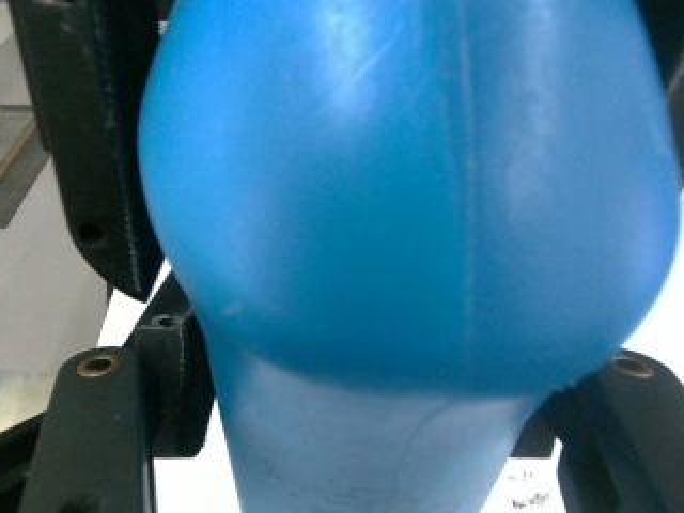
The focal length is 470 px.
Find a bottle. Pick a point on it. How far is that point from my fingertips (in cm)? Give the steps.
Where the fingertips would meet: at (326, 283), depth ~ 11.2 cm
Bottle: at (411, 187), depth ~ 4.4 cm
Ahead = object depth - fingertip depth = 4.4 - 11.2 = -6.8 cm
Right of the fingertips ~ 0.3 cm
Down from the fingertips ~ -1.3 cm
Total distance = sqrt(ahead**2 + right**2 + down**2) = sqrt((-6.8)**2 + 0.3**2 + (-1.3)**2) = 6.9 cm
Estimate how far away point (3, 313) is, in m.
1.056
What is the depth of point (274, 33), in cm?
4.4
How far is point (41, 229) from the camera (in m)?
1.229
